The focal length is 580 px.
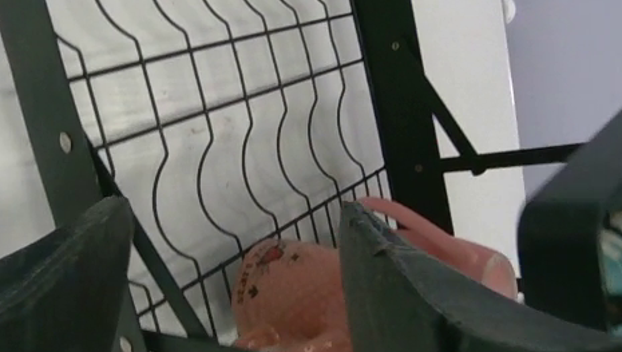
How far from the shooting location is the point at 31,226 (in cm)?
27.5

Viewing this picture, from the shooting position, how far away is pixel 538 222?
5.58 inches

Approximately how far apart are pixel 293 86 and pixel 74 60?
0.173 metres

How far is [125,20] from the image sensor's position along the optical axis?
318 mm

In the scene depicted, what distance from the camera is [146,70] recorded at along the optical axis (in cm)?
32.1

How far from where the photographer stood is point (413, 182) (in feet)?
1.535

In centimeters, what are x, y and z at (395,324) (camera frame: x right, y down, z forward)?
(1.2, 2.2, 8.9)

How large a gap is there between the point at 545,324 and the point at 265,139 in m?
0.333

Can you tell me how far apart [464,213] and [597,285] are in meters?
0.510

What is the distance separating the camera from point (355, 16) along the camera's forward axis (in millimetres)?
452

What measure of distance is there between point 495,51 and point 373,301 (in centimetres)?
67.6

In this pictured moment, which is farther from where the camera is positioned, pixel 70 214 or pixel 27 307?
pixel 70 214

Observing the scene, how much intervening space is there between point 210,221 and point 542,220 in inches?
9.69

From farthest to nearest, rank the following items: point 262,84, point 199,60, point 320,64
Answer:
point 320,64 > point 262,84 > point 199,60

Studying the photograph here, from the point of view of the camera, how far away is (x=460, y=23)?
2.136ft

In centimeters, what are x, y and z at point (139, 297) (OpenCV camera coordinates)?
(-9.6, 6.8, 31.9)

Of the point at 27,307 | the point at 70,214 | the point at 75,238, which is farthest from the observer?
the point at 70,214

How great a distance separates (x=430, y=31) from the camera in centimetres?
59.6

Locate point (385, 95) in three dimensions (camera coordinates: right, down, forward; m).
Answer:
(0.057, -0.063, 0.456)

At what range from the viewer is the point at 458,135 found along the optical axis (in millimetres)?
433

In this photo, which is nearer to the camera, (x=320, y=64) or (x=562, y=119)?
(x=320, y=64)

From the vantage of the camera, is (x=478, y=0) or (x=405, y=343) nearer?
(x=405, y=343)
